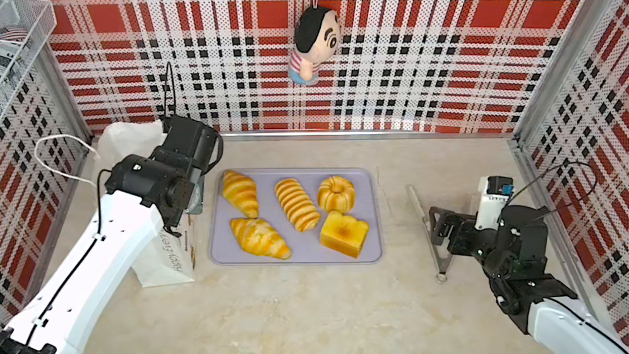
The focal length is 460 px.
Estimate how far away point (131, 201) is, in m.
0.516
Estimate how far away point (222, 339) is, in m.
0.897
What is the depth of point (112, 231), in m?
0.491
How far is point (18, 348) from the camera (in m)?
0.419
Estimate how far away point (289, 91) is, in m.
1.197
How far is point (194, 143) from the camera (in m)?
0.599
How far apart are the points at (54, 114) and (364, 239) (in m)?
0.811
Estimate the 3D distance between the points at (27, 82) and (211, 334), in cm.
68.0
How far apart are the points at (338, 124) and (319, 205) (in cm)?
29.6
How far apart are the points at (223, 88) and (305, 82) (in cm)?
26.1
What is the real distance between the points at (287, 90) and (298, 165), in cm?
19.9
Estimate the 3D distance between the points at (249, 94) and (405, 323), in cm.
66.8
